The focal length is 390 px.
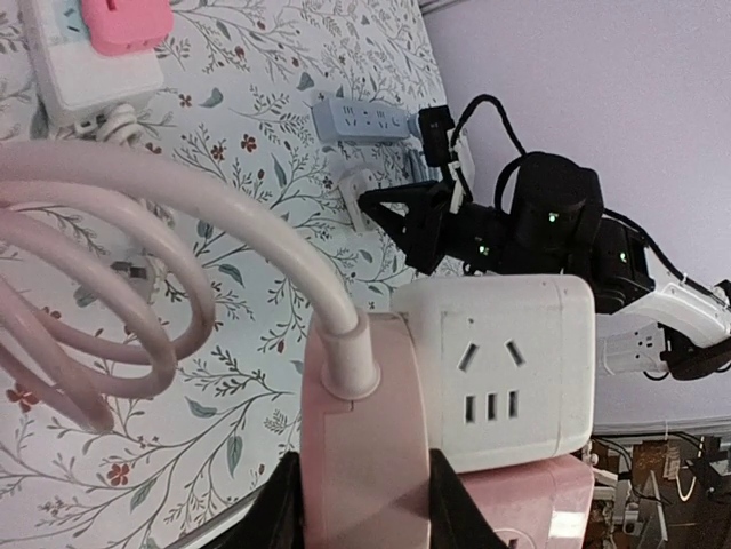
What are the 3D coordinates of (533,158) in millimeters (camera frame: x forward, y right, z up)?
(276, 134, 86)

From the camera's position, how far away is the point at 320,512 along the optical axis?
0.07m

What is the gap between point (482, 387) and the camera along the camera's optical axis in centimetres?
9.3

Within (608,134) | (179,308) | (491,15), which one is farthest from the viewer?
(491,15)

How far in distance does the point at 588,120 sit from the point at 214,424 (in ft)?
2.59

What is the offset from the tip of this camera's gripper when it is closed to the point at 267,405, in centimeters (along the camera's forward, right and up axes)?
(20.5, -7.7, -5.8)

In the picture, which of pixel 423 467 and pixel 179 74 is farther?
pixel 179 74

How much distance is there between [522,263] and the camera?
321mm

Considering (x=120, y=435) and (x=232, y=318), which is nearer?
(x=120, y=435)

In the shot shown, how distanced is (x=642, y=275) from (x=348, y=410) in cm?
34.3

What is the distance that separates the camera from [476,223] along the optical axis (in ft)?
1.11

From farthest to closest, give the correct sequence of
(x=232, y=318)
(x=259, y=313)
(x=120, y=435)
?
(x=259, y=313), (x=232, y=318), (x=120, y=435)

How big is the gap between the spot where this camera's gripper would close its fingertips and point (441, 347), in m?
0.04

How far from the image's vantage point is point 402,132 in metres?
0.49

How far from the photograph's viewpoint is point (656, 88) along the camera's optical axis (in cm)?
54.9

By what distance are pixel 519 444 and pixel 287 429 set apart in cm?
25.8

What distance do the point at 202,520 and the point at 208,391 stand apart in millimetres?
100

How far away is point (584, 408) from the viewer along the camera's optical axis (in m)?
0.10

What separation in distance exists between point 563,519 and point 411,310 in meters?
0.08

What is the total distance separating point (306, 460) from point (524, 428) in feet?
0.19

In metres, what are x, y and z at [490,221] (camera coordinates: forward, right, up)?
(0.337, 0.116, 0.043)

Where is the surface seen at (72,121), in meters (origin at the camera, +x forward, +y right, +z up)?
(0.179, -0.175, 0.089)

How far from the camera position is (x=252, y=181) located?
314 mm

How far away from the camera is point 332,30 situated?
0.44 m

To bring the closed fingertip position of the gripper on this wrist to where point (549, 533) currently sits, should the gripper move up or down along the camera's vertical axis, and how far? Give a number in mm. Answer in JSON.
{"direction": "down", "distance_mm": 28}

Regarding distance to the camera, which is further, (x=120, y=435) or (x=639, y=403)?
(x=639, y=403)

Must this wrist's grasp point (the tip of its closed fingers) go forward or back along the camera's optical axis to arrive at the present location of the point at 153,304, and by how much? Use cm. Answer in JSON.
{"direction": "forward", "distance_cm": 13.7}
